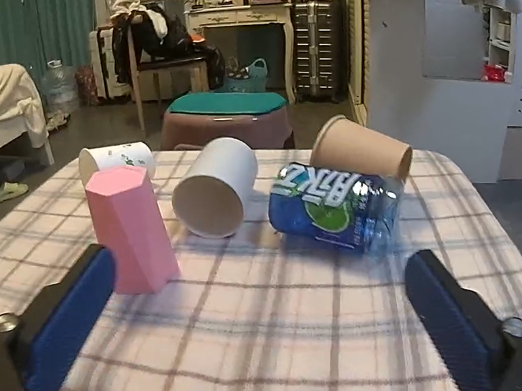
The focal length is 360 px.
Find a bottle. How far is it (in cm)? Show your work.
Pixel: (333, 207)
Edge pixels: (268, 198), (397, 218)
Size in the image = √((397 − 268)² + (218 − 198)²) = 131 px
Actual size ≈ 11.0 cm
Distance from the camera = focal length × actual size ÷ size in the image = 360 × 11.0 ÷ 131 = 30.2 cm
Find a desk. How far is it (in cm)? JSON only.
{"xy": [291, 336], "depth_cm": 22.1}
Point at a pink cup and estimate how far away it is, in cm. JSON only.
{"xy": [132, 232], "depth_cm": 24.8}
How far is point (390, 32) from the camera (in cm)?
113.9
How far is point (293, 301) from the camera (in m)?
0.253
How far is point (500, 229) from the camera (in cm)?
29.6
